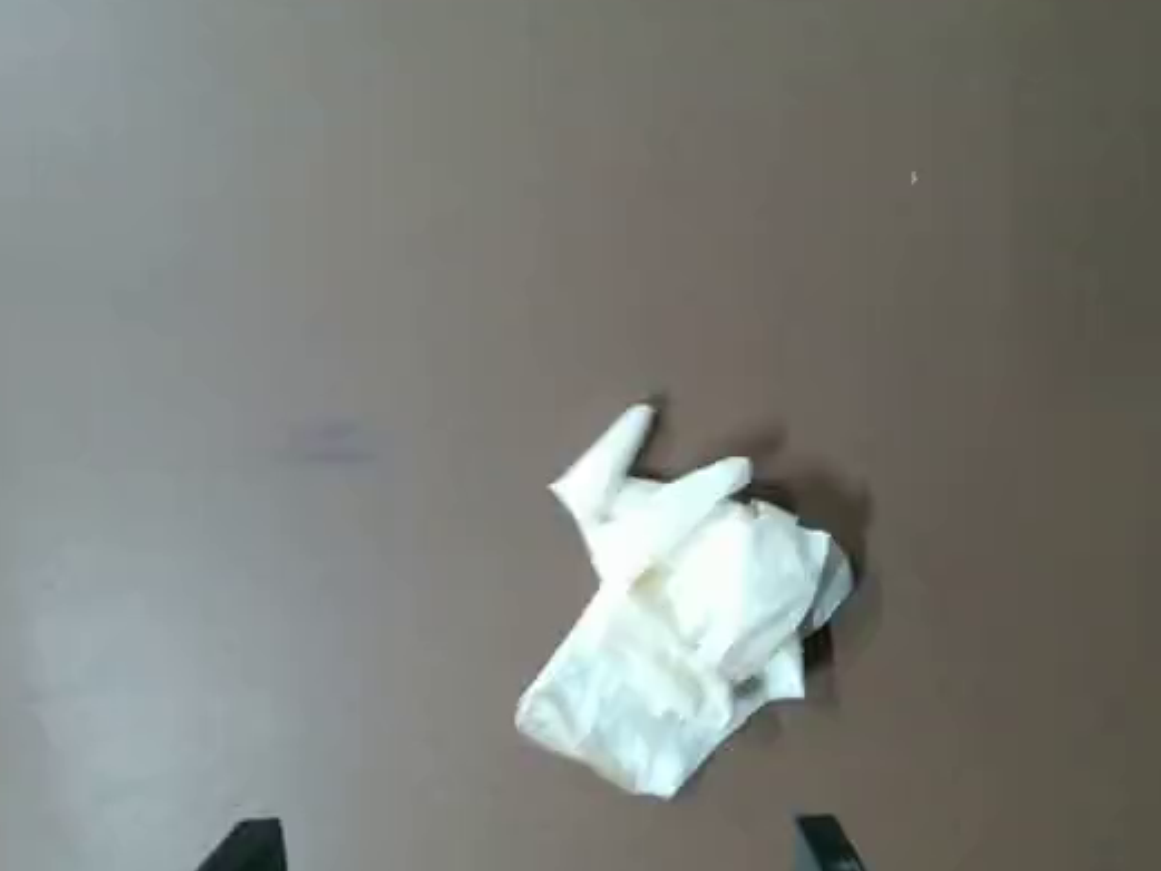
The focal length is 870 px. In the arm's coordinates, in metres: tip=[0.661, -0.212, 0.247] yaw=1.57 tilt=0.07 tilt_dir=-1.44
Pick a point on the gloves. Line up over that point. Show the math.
Gloves: at (685, 598)
Spot straight below the gripper: (610, 583)
Gap right in the picture ≈ 0.032 m
Gap up in the picture ≈ -0.005 m
Picture right, in the arm's axes = (cos(yaw), sin(yaw)) = (cos(1.57), sin(1.57)) = (0.001, 1.000)
Picture up, in the arm's axes = (-sin(yaw), cos(yaw)) = (-1.000, 0.001)
Move = gap right × picture right + gap up × picture up = 0.032 × (0.001, 1.000) + (-0.005) × (-1.000, 0.001) = (0.005, 0.032) m
New position = tip + move = (0.661, -0.212) + (0.005, 0.032) = (0.666, -0.180) m
Length of the move = √(0.005² + 0.032²) = 0.032 m
Lined up to begin with (within 0.02 m)? 0.032 ≥ 0.02, so no
